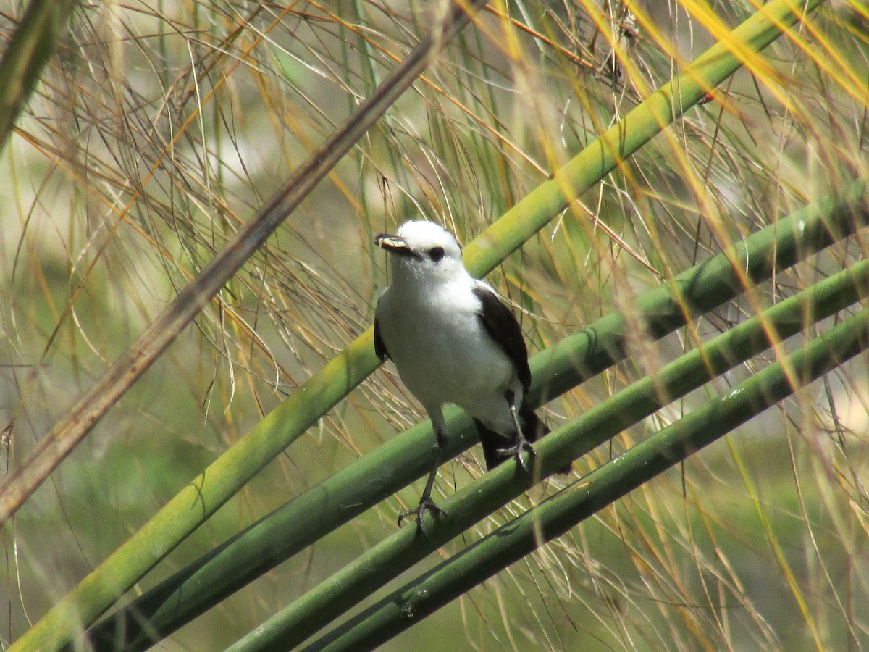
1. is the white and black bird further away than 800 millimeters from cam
No
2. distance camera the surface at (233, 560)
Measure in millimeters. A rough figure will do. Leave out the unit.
344
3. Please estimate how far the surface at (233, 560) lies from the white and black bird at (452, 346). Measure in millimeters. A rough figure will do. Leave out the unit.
169
